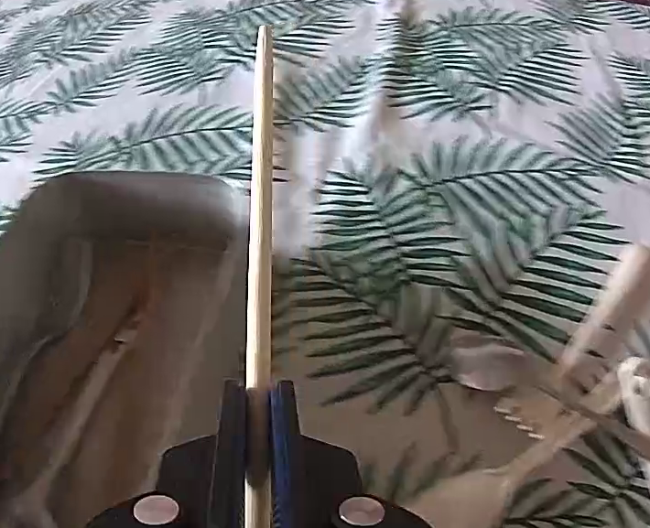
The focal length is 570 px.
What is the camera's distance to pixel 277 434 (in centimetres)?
10.2

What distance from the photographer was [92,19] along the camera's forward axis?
527mm

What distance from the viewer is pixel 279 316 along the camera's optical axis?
0.887 feet

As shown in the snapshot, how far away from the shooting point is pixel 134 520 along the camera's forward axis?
7.3 centimetres

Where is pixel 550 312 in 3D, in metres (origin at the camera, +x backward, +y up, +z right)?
(-0.263, -0.024, 0.112)

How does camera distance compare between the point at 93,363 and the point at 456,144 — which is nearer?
the point at 93,363

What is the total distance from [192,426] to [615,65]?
42.6 centimetres

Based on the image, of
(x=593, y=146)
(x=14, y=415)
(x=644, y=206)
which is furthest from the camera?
(x=593, y=146)

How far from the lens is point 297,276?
285mm

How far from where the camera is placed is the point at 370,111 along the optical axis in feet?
1.224

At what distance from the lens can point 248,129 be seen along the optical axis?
1.213ft

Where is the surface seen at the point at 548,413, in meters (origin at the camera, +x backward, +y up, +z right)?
(-0.229, -0.065, 0.100)

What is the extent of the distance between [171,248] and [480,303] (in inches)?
6.35

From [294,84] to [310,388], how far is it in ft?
0.801

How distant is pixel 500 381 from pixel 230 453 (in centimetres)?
17.6

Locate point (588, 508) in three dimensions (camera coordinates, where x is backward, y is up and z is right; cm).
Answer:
(-20.0, -9.9, 11.1)

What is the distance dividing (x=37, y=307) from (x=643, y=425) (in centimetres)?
30.1

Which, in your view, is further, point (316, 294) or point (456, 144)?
point (456, 144)

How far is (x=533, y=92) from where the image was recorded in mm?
383

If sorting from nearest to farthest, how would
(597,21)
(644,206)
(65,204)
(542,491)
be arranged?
1. (542,491)
2. (65,204)
3. (644,206)
4. (597,21)

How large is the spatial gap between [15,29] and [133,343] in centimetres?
49.9

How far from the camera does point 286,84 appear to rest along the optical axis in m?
0.402

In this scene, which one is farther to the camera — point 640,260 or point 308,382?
point 640,260
